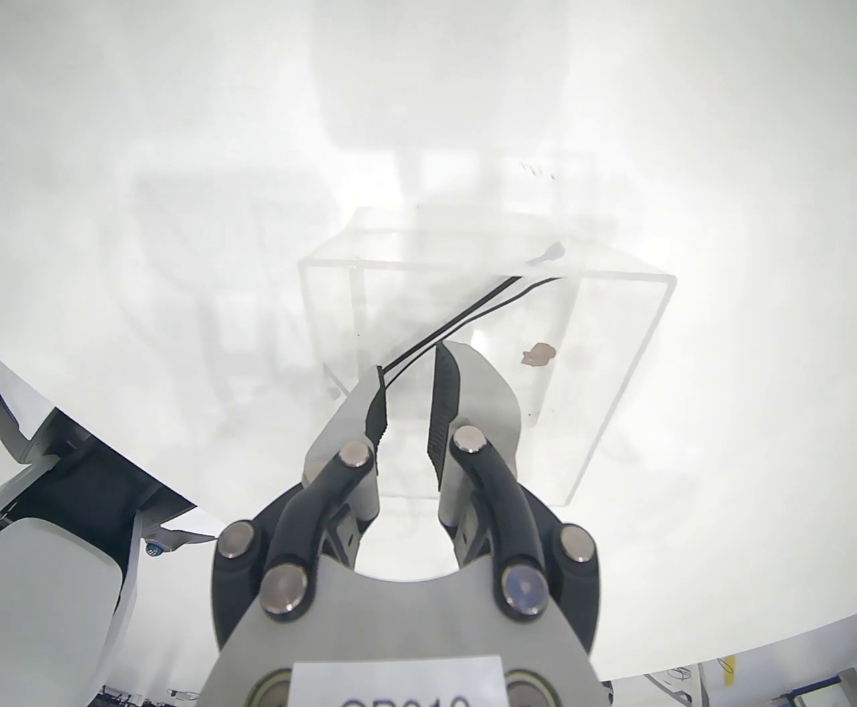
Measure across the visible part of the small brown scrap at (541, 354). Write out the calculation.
Physical size ≈ 1.5 cm
Edges: (523, 354), (556, 354)
Apparent size = 556 − 523 = 33 px
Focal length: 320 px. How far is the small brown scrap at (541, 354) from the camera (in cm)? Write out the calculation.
Depth = focal length × physical size / apparent size = 320 × 1.5 / 33 = 14.5 cm
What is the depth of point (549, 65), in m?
0.087
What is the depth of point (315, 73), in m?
0.092
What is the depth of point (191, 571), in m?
1.395
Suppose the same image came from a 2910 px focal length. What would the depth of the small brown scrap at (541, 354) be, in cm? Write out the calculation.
Depth = focal length × physical size / apparent size = 2910 × 1.5 / 33 = 132.3 cm
